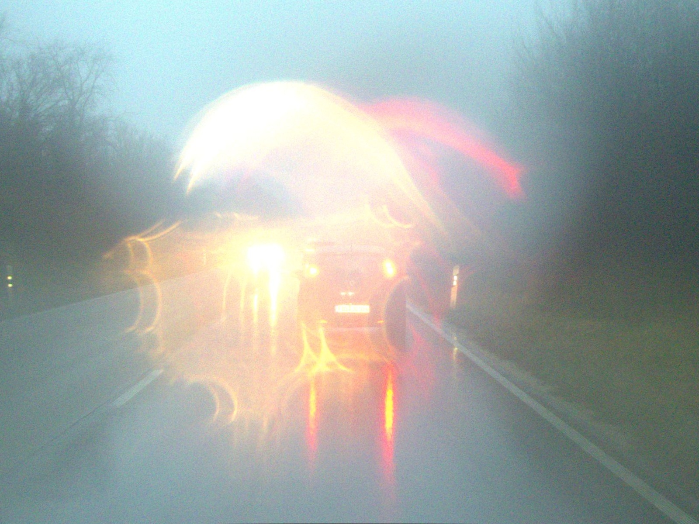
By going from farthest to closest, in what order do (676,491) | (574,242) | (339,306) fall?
(574,242), (339,306), (676,491)

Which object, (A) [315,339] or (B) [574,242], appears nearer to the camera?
(A) [315,339]

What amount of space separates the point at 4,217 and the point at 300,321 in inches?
958

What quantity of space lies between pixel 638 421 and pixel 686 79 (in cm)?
2518

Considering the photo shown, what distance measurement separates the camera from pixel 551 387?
51.9 ft

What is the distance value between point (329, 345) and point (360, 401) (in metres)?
0.93

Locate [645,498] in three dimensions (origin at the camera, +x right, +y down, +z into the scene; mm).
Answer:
(1866, 1477, 9455)

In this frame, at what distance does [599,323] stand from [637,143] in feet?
29.7

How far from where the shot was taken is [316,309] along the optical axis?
21804 mm

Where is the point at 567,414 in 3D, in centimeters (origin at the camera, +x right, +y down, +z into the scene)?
(203, 141, 1397)

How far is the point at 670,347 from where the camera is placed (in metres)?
22.2

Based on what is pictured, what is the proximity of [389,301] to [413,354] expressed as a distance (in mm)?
845

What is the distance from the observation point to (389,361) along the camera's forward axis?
862 inches

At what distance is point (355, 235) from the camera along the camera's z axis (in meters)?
22.2

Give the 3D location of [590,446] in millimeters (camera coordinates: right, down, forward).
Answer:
(1807, 1375, 11235)

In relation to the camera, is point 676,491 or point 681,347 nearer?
point 676,491

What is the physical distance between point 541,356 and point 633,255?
1261 cm

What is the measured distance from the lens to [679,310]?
102 ft

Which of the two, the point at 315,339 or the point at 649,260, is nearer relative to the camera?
the point at 315,339

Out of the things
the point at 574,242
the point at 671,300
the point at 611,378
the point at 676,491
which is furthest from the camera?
the point at 574,242

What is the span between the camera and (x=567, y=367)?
690 inches

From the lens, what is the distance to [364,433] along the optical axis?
22.0 metres

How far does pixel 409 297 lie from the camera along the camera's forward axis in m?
21.9
